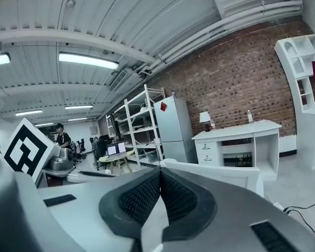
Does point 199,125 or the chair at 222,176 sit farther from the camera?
point 199,125
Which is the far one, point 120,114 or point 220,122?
point 120,114
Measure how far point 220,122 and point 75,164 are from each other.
around 6.04 m
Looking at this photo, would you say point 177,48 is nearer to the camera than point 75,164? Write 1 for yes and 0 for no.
1
